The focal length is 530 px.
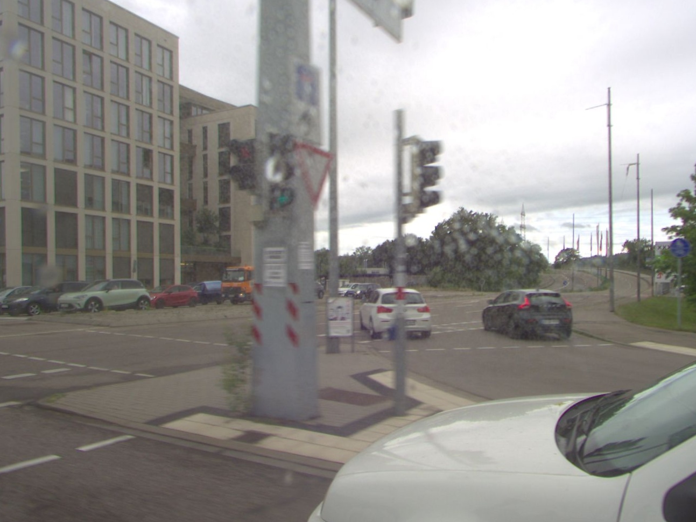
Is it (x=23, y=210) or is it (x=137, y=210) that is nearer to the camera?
(x=23, y=210)

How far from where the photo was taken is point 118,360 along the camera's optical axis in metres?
10.9

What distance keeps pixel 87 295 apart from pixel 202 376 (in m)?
17.5

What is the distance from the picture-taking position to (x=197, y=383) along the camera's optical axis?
8.17m

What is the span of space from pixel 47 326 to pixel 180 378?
37.2ft

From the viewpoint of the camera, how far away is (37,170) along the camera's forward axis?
4507 cm

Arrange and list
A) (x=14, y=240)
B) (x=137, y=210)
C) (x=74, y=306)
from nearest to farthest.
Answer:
(x=74, y=306), (x=14, y=240), (x=137, y=210)

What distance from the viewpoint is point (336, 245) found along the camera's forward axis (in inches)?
483

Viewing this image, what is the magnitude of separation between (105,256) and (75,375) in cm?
4446

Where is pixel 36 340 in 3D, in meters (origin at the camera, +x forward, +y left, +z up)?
(13.92, 8.06, -2.01)

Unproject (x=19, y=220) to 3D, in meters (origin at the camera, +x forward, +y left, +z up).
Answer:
(43.05, 26.01, 3.06)

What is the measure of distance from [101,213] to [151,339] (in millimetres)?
39460

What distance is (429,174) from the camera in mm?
5891

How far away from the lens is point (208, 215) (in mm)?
66327

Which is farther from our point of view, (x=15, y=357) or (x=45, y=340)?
(x=45, y=340)

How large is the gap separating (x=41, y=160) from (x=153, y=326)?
33.9m

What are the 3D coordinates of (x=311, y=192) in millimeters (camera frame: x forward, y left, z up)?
(6141, 413, 752)

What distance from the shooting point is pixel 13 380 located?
342 inches

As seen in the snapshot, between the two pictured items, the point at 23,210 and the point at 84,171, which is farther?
the point at 84,171

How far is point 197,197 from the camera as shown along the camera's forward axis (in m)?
72.6

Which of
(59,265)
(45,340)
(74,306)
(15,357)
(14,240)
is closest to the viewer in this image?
(15,357)

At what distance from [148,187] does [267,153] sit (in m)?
52.5

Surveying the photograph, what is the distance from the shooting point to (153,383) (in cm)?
826
